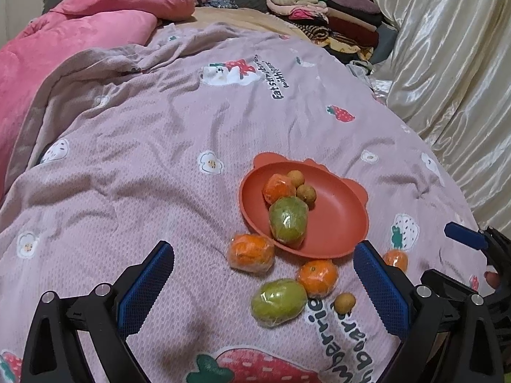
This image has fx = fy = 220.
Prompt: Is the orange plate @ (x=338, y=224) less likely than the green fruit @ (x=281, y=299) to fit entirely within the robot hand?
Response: yes

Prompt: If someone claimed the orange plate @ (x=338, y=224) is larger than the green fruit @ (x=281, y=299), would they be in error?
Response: no

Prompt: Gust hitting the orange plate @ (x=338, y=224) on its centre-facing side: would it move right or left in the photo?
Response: right

